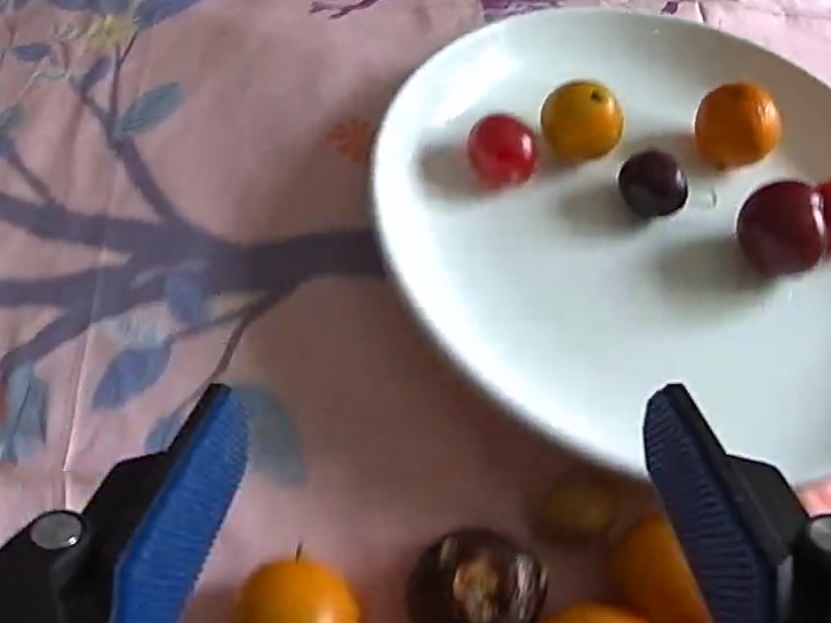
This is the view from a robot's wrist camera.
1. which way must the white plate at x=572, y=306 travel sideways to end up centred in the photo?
Left
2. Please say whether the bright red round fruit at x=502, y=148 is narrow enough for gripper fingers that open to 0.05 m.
Yep
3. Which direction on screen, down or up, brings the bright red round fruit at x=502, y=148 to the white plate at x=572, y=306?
Down
